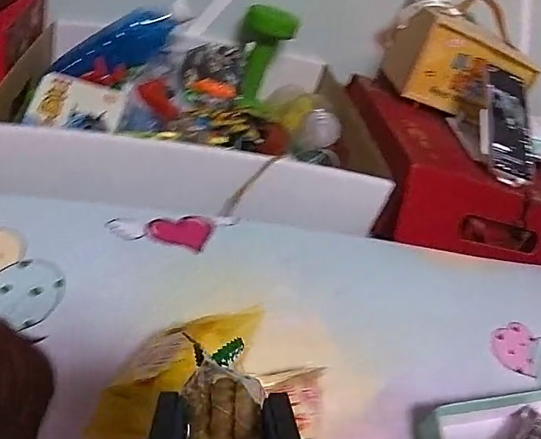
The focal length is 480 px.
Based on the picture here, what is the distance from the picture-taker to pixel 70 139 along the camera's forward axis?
0.392m

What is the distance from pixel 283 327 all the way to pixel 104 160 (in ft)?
0.706

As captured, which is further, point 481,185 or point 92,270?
point 481,185

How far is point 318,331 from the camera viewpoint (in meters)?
0.352

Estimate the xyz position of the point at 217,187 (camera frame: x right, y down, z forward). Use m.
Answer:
(-0.049, -0.030, 0.443)

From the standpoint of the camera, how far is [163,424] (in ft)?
0.313

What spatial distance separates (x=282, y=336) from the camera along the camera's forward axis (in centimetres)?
33.6

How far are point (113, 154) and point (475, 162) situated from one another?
449mm

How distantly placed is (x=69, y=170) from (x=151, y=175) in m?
0.076

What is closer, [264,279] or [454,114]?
[264,279]

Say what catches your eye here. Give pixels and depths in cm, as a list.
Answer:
- yellow snack packet [143, 396]: 22.7 cm

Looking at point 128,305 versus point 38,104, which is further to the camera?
point 38,104

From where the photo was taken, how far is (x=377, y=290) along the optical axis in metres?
0.408

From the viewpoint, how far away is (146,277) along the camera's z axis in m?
0.340

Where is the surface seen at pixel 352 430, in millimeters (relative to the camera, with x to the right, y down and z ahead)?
(57, 137, 293)

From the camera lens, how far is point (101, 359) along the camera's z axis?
27.7cm

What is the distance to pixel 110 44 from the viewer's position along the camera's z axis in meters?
0.571

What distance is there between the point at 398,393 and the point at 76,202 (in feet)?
0.991
